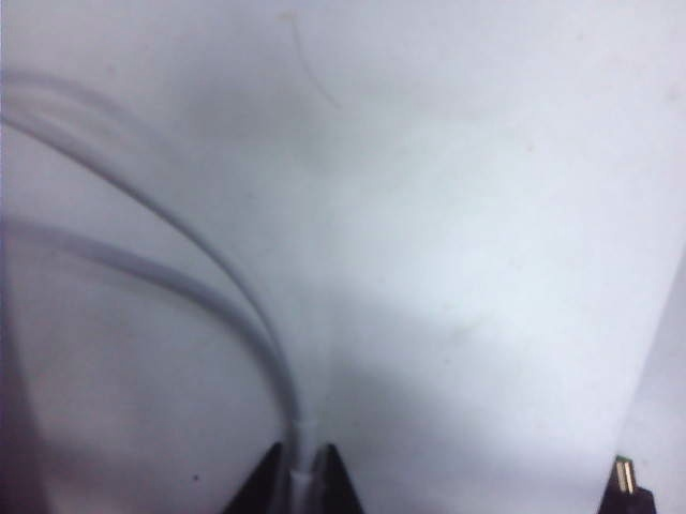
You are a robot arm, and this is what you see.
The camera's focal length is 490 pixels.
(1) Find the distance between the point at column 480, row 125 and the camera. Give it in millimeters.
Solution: 99
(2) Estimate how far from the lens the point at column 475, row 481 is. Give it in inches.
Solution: 4.0
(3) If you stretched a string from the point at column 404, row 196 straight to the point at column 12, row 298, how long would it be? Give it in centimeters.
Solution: 9.3
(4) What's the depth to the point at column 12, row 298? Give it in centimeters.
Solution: 11.3
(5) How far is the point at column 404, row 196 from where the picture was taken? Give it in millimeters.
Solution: 102
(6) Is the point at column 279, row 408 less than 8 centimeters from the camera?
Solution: No
